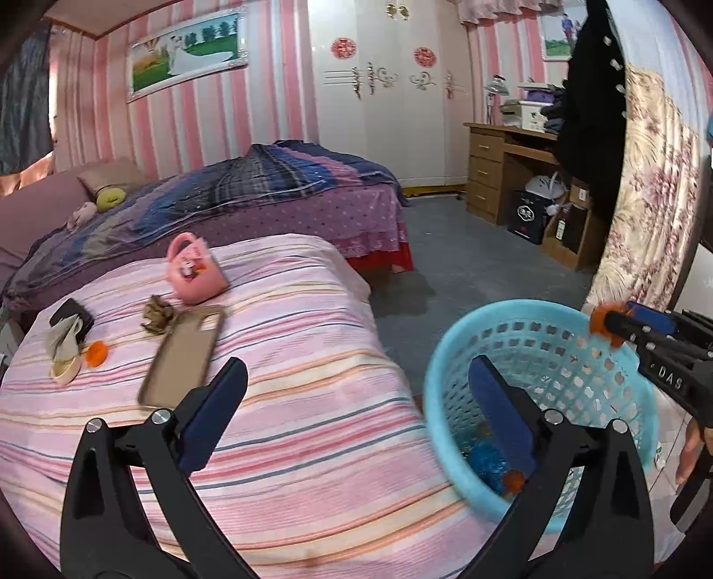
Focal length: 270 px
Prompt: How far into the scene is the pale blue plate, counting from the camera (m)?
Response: no pale blue plate in view

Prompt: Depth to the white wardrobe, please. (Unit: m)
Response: 2.003 m

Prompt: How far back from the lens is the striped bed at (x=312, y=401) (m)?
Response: 0.202 m

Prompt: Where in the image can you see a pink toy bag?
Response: (x=194, y=270)

